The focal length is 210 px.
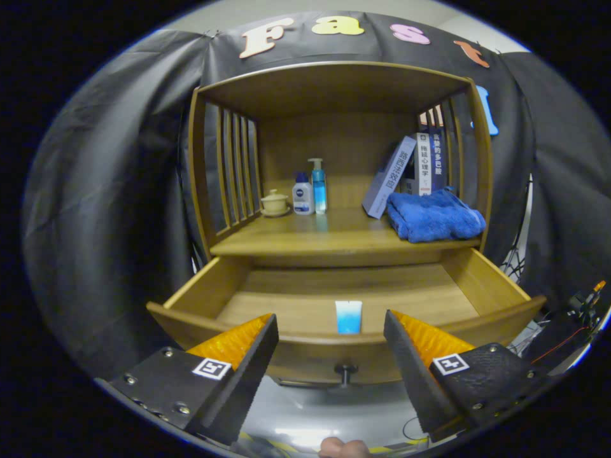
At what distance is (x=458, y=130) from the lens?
32.6cm

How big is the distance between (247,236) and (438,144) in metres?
0.538

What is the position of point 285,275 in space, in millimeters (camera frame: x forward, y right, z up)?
(488, -50, -128)

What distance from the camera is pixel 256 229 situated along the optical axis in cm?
51.2

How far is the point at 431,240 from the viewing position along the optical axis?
325mm

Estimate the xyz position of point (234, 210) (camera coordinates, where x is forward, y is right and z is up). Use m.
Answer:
(0.523, -0.187, 0.057)

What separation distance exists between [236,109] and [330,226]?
46.2 cm

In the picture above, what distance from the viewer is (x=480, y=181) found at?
28.8 centimetres

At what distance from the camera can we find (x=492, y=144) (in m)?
0.524

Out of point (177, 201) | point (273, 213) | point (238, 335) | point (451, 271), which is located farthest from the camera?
point (177, 201)

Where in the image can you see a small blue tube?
(349, 317)

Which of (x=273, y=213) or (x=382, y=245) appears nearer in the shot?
(x=382, y=245)

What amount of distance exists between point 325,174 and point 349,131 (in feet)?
0.610

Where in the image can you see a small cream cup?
(275, 202)

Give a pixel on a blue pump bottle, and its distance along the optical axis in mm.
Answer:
[318, 185], 613 mm

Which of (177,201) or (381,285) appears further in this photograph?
(177,201)

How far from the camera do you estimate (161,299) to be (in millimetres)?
648

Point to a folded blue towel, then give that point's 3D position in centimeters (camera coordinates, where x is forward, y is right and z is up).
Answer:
(434,217), at (31.5, 22.4, 2.6)

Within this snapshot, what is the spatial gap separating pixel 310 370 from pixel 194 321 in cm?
14.7

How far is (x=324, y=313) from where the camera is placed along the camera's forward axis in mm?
349

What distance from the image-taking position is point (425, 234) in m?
0.319

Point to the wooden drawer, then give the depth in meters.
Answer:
(496, 280), 0.222 meters
